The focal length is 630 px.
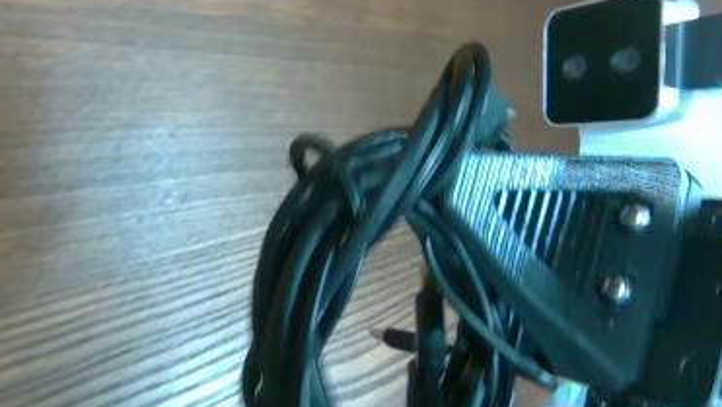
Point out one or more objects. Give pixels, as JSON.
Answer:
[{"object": "looped cords", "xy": [329, 339]}]

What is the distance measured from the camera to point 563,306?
0.570 ft

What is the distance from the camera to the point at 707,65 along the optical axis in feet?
0.703

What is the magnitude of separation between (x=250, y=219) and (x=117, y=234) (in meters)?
0.086

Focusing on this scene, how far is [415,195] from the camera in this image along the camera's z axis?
148 mm

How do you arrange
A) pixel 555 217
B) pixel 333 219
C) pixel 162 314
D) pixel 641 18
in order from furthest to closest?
1. pixel 162 314
2. pixel 641 18
3. pixel 555 217
4. pixel 333 219

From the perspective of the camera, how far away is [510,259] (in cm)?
16.6

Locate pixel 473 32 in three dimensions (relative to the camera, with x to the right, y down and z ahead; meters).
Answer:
(0.095, -0.148, 0.570)

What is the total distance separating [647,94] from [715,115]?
0.024 metres

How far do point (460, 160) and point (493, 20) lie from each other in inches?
18.98

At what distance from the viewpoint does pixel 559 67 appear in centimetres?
23.3

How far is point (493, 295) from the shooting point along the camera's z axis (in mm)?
172

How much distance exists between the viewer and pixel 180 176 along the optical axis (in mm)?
311

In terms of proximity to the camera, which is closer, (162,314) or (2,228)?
(2,228)

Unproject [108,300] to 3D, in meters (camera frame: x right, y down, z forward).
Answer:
(-0.117, 0.045, 0.278)

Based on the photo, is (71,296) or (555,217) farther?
(71,296)

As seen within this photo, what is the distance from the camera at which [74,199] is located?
26.4 centimetres

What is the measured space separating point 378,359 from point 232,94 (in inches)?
8.91
